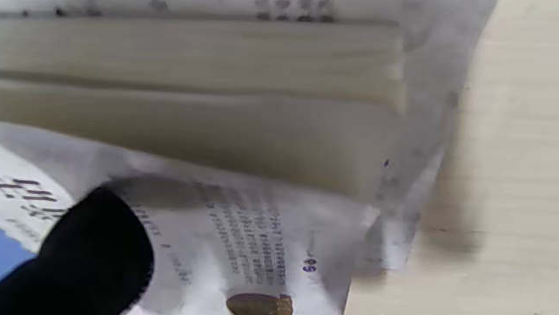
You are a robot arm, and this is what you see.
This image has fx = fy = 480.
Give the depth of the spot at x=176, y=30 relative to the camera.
10.5 cm.

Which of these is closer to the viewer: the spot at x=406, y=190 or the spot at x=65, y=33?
The spot at x=65, y=33.

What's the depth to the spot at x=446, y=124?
12.0 cm.

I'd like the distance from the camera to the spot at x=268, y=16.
10.2 cm.

